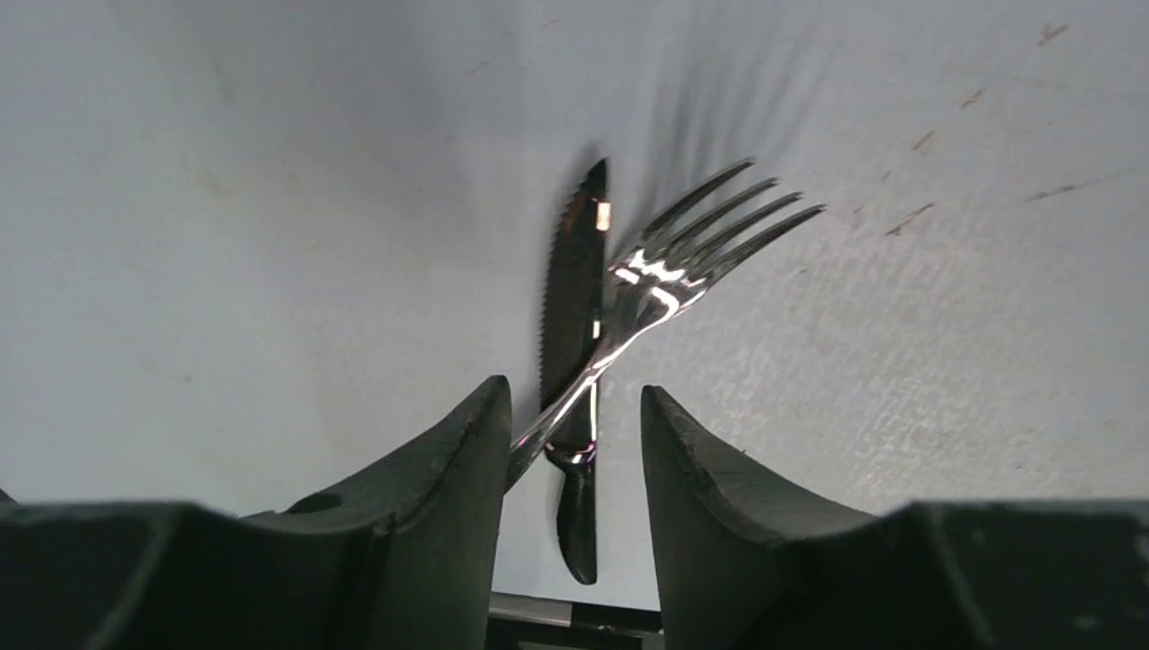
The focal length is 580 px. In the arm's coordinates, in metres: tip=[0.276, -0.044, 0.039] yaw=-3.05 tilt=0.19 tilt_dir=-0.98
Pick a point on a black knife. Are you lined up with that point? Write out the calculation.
Black knife: pixel (569, 291)
Spot straight below the gripper: (580, 325)
Offset right in the image ≈ -0.003 m
Offset up in the image ≈ 0.012 m
Image right, in the arm's axes = (cos(yaw), sin(yaw)) = (cos(-3.05), sin(-3.05)) = (-0.996, -0.091)
Image up, in the arm's axes = (-sin(yaw), cos(yaw)) = (0.091, -0.996)
Move = offset right × image right + offset up × image up = -0.003 × (-0.996, -0.091) + 0.012 × (0.091, -0.996) = (0.004, -0.012) m
Goal = tip + move = (0.276, -0.044) + (0.004, -0.012) = (0.280, -0.056) m
Length of the move = √(0.004² + (-0.012)²) = 0.013 m
Lined up (within 0.02 m)? 0.013 < 0.02, so yes
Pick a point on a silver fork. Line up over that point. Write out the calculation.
Silver fork: pixel (664, 278)
Spot straight below the gripper: (580, 325)
Offset right in the image ≈ 0.023 m
Offset up in the image ≈ 0.018 m
Image right, in the arm's axes = (cos(yaw), sin(yaw)) = (cos(-3.05), sin(-3.05)) = (-0.996, -0.091)
Image up, in the arm's axes = (-sin(yaw), cos(yaw)) = (0.091, -0.996)
Move = offset right × image right + offset up × image up = 0.023 × (-0.996, -0.091) + 0.018 × (0.091, -0.996) = (-0.021, -0.020) m
Goal = tip + move = (0.276, -0.044) + (-0.021, -0.020) = (0.255, -0.064) m
Length of the move = √((-0.021)² + (-0.020)²) = 0.029 m
Already lined up (within 0.02 m)? 0.029 ≥ 0.02, so no
